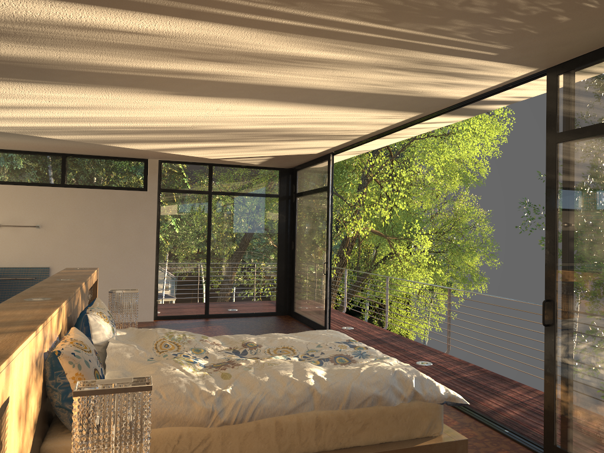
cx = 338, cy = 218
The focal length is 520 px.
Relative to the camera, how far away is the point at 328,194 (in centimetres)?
716

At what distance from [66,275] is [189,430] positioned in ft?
8.93

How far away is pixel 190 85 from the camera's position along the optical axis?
2.69 m

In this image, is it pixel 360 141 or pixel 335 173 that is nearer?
pixel 360 141

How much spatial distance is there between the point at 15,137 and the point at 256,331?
4242 mm

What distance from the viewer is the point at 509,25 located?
2340mm

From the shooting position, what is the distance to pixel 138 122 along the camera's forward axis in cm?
348

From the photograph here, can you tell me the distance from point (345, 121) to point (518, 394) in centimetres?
283

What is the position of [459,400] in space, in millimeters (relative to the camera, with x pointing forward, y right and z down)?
(2951, 686, 1027)

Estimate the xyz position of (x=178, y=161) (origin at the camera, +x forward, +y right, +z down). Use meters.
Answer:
(8.22, -2.52, -0.90)

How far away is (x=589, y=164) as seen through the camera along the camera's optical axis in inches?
120

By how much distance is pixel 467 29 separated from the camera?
232 cm

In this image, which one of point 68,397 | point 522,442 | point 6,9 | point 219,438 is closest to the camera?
point 6,9

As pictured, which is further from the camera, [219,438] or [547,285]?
[547,285]

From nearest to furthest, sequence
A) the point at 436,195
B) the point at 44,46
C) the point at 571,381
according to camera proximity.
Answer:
the point at 44,46 < the point at 571,381 < the point at 436,195

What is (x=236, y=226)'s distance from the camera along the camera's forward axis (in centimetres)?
853

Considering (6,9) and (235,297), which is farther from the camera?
(235,297)

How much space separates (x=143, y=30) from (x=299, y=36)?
0.61m

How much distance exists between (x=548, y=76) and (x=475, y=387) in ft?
9.29

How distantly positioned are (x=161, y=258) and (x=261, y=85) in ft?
19.3

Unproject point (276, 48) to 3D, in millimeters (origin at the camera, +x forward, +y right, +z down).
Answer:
(2255, -266, -736)

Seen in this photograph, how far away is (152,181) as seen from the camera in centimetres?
797

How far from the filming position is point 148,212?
795cm
